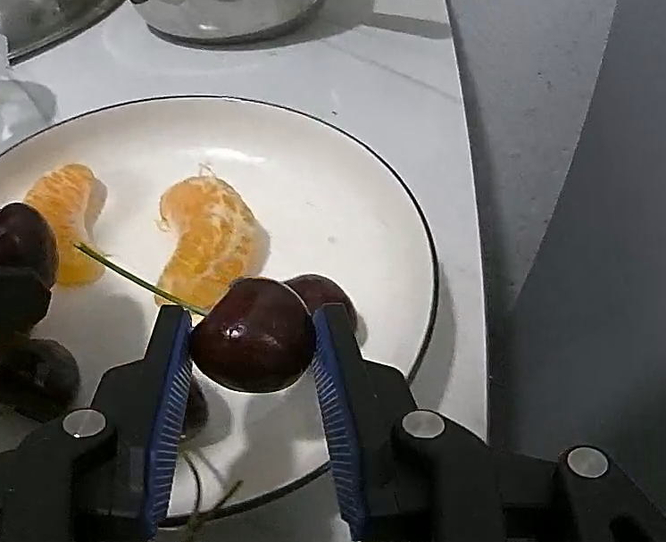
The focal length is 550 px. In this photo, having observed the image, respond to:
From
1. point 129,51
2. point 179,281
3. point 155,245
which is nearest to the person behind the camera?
point 179,281

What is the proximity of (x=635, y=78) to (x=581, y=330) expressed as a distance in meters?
0.220

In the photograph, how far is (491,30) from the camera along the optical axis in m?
0.620

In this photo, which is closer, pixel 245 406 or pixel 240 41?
pixel 245 406

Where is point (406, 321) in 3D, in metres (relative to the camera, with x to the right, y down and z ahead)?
(0.022, 0.015, 0.166)

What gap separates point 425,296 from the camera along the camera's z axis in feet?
0.547

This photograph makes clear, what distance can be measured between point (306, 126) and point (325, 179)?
0.024m

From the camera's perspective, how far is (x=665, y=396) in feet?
1.008

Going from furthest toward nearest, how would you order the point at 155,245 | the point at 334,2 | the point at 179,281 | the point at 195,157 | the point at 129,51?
the point at 334,2, the point at 129,51, the point at 195,157, the point at 155,245, the point at 179,281

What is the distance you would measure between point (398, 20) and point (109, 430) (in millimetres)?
381

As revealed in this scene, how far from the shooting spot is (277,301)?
0.119m

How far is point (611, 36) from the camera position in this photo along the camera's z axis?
1.311 feet

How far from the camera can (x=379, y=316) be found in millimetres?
178

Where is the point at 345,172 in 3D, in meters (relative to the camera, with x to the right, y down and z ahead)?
(0.005, -0.039, 0.216)

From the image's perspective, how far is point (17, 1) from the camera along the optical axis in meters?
0.333

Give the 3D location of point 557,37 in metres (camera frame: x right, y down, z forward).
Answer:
(0.295, -0.279, 0.611)

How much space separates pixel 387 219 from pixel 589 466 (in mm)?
136

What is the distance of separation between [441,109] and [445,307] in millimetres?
140

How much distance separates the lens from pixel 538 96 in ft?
2.226

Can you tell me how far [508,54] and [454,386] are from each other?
582 millimetres

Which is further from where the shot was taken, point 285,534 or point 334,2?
point 334,2

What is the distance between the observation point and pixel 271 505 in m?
0.152

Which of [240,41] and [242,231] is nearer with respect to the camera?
[242,231]
